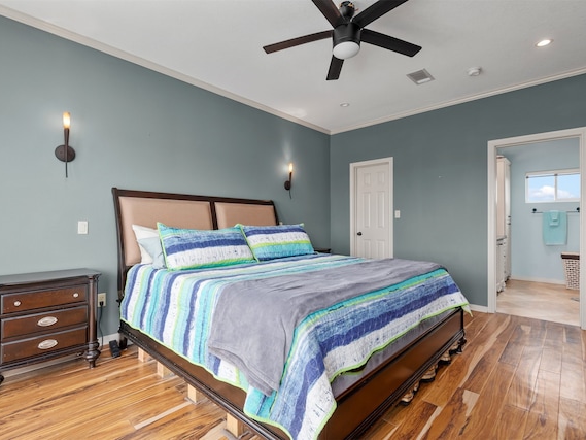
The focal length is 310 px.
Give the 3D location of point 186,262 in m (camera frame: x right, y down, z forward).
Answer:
(-0.83, 0.33, 2.41)

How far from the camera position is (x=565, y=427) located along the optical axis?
169cm

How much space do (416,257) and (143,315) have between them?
357 centimetres

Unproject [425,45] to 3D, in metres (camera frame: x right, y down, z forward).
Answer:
(1.19, -1.56, 2.78)

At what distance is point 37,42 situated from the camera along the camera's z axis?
8.00ft

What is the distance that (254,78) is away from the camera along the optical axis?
3405mm

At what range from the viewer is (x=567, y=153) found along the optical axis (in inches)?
211

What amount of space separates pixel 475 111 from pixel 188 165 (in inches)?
140

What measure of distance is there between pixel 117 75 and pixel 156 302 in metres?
2.15

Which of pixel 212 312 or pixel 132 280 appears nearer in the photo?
pixel 212 312

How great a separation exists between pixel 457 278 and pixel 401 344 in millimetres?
2673

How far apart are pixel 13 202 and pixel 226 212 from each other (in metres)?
1.85

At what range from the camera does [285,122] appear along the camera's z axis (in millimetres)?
4562

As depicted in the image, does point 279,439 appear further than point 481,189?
No

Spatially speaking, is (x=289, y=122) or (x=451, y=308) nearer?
(x=451, y=308)

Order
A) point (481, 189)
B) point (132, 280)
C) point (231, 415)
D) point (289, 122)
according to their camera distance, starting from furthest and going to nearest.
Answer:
point (289, 122), point (481, 189), point (132, 280), point (231, 415)

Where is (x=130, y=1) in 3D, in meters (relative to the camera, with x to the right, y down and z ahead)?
(-1.17, -1.57, 2.21)

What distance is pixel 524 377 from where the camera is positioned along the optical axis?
2.23 m

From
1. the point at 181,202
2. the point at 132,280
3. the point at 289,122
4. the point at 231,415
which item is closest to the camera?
the point at 231,415

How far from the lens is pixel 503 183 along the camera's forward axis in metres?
5.14

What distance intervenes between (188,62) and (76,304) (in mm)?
2398

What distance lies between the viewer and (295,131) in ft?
15.5

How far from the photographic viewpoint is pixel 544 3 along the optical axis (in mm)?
2227
